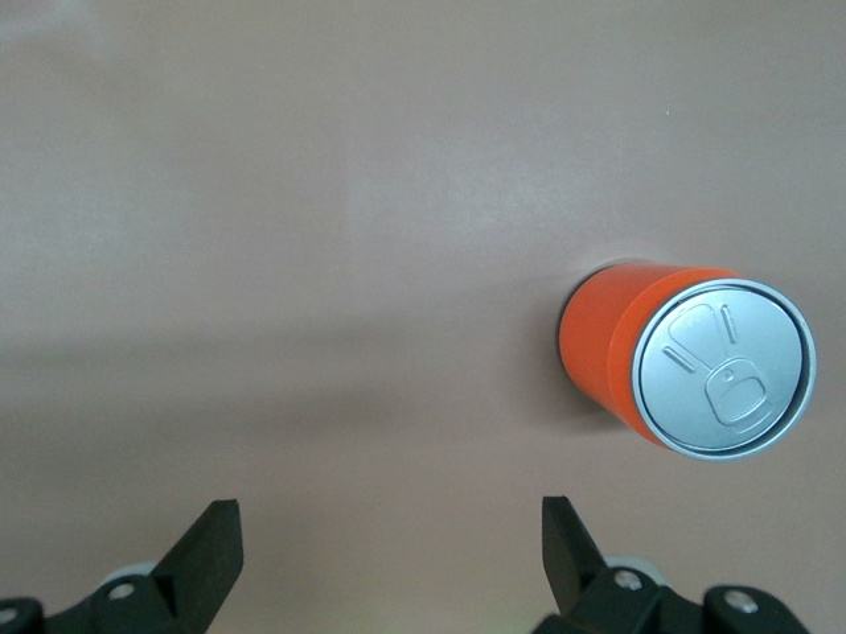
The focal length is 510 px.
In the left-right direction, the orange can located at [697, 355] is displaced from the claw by 255mm right.
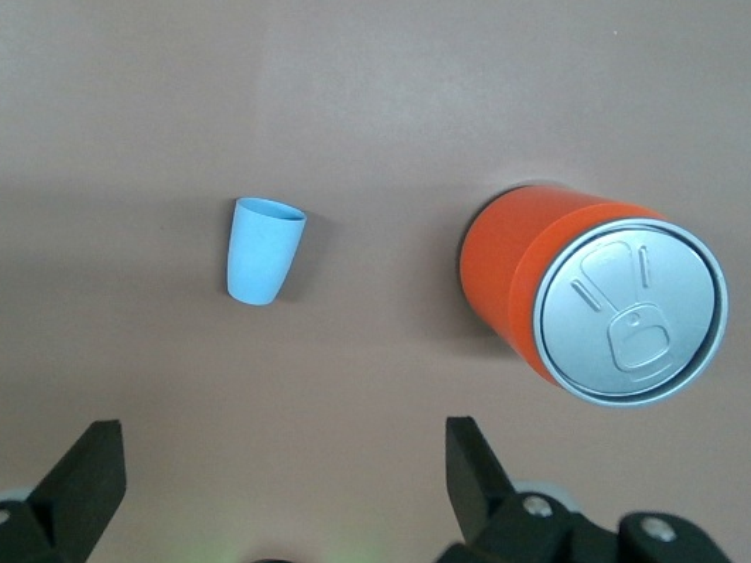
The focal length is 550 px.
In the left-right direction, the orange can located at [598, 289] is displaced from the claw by 247mm right.
